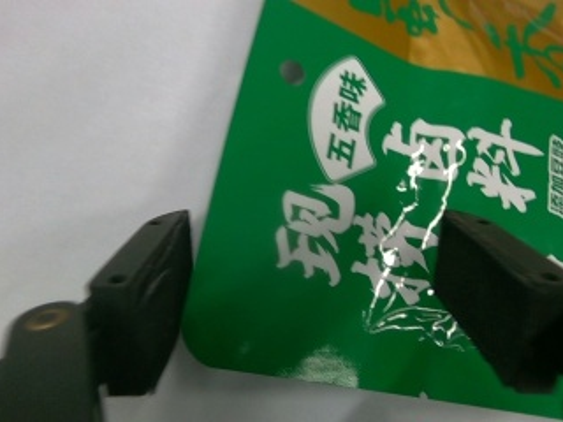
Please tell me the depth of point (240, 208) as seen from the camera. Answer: Looks like 10.0 cm.
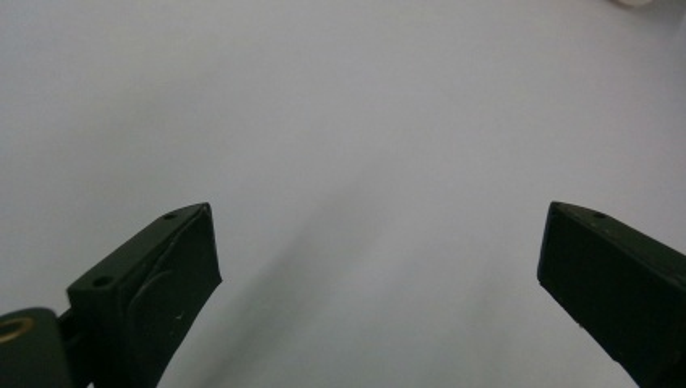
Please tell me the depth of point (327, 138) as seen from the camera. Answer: Looks like 18.2 cm.
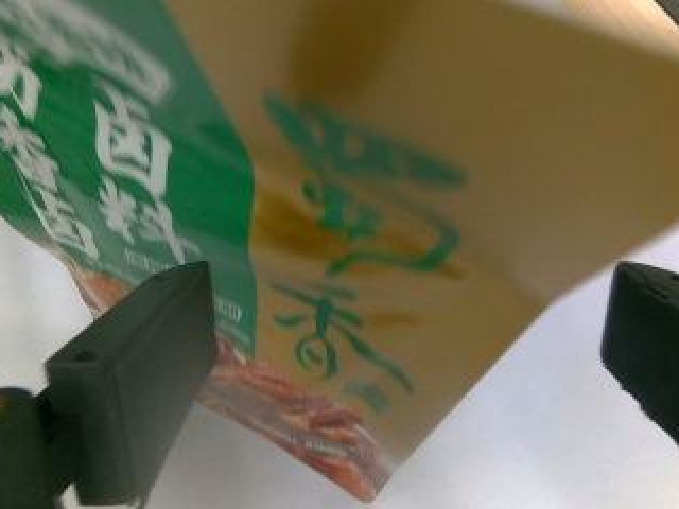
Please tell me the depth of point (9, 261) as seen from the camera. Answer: Looks like 26.3 cm.
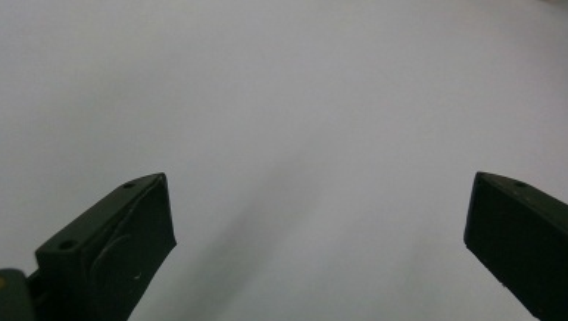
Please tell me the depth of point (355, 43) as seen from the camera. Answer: Looks like 22.5 cm.
